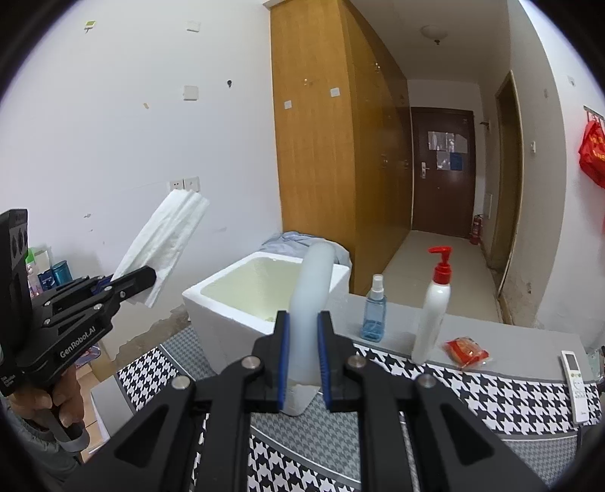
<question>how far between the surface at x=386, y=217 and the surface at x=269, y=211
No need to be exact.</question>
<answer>111 cm or so.</answer>
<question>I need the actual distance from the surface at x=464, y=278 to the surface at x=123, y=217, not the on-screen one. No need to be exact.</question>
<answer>275 cm or so.</answer>
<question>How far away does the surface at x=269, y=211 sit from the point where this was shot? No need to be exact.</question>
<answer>About 161 cm from the camera.</answer>
